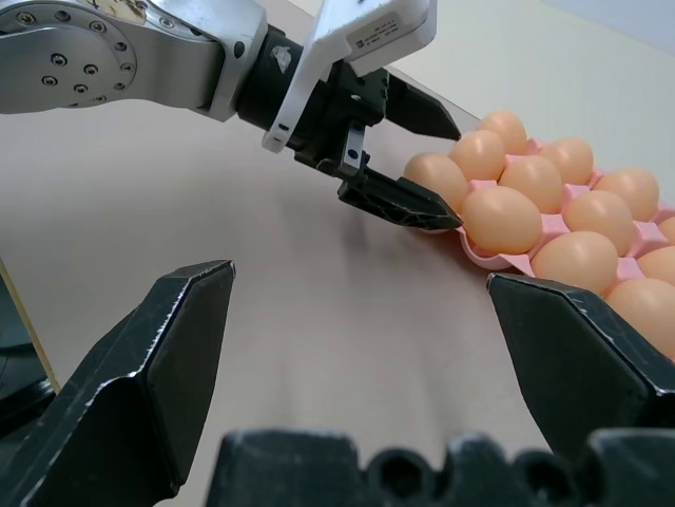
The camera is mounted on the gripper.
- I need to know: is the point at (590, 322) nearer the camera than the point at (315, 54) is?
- Yes
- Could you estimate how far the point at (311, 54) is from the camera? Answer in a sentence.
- The distance between the lens and the point at (311, 54) is 180 mm.
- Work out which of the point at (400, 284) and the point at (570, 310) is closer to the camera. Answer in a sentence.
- Between the point at (400, 284) and the point at (570, 310), the one that comes first in depth is the point at (570, 310).
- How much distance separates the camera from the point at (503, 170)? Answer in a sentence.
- The range from the camera to the point at (503, 170) is 292 mm.
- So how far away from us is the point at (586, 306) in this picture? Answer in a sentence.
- The distance from the camera to the point at (586, 306) is 71 mm.
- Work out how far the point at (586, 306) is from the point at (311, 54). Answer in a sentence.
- The segment joining the point at (586, 306) and the point at (311, 54) has a length of 154 mm.
